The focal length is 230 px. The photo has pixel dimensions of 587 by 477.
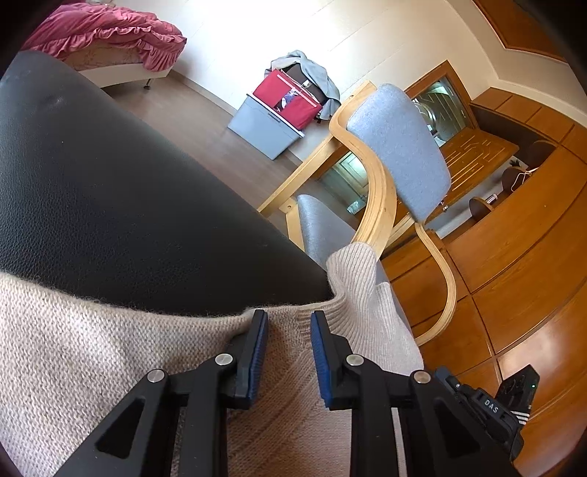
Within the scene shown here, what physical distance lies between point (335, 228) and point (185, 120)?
1.426 meters

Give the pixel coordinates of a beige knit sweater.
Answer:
(91,348)

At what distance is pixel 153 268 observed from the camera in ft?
0.345

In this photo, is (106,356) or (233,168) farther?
(233,168)

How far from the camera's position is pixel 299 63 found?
1.308 m

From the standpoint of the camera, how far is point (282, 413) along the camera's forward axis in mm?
103

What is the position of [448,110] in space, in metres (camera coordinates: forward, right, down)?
(2.040, 2.278, -2.065)

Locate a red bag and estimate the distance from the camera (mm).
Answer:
(299, 110), 1576 mm

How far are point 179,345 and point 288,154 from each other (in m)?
2.448

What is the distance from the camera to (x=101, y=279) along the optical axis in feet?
0.263

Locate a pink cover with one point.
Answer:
(102, 33)

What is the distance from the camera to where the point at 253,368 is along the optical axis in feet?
0.248

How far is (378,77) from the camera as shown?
1.554 metres

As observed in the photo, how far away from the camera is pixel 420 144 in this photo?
0.530m

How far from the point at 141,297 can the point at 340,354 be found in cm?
9.5

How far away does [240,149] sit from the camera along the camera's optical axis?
1.628m

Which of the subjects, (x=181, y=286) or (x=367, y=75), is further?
(x=367, y=75)

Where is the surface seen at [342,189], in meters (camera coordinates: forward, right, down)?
(2.920, 0.766, -0.938)

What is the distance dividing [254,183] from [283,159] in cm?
87.3

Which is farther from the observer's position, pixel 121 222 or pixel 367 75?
pixel 367 75
